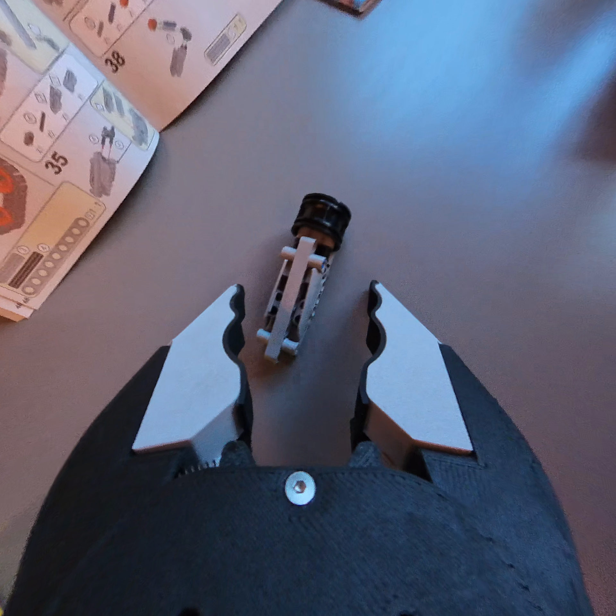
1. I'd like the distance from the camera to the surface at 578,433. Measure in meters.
~0.121 metres
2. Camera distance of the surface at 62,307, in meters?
~0.191 metres
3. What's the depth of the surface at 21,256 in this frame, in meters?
~0.179 metres
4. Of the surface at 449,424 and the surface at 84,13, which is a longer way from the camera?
The surface at 84,13
